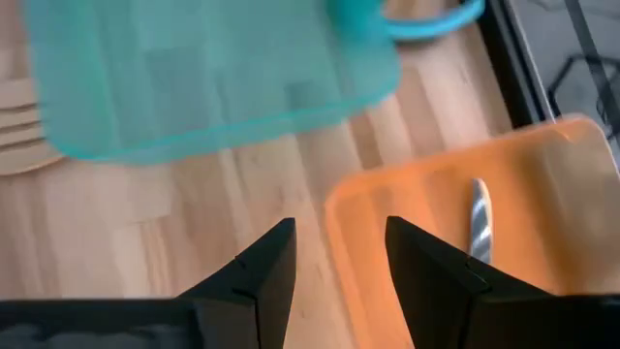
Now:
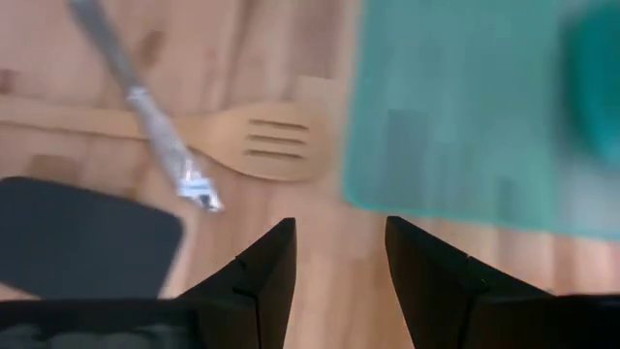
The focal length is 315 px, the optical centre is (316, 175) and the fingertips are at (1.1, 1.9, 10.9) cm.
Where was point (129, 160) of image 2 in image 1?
out of view
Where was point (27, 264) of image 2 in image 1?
out of view
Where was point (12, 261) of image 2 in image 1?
out of view
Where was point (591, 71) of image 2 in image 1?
out of view
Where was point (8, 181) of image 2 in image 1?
out of view
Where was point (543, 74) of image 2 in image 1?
out of view
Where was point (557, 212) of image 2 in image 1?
[343, 91]
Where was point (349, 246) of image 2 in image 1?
[148, 207]
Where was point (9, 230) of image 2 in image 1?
out of view
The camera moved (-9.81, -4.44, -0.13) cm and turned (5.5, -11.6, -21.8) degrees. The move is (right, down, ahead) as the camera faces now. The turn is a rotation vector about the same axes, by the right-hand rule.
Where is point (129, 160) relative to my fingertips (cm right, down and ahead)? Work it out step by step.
Match in image 1: out of view, so can't triangulate
Depth: about 23.6 cm
Right of the camera: about -14.2 cm
Down from the camera: about -1.1 cm
Offset = (right, down, depth) - fingertips = (-14.2, -1.1, 23.6) - (1.1, 1.9, 10.9) = (-15.3, -3.0, 12.7) cm
Between the fingers? no
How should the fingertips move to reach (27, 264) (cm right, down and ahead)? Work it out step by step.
Match in image 1: out of view, so can't triangulate
Depth: about 20.3 cm
Right of the camera: about -18.9 cm
Down from the camera: about 5.8 cm
Offset = (right, down, depth) - fingertips = (-18.9, 5.8, 20.3) - (1.1, 1.9, 10.9) = (-20.0, 3.9, 9.4) cm
Between the fingers? no
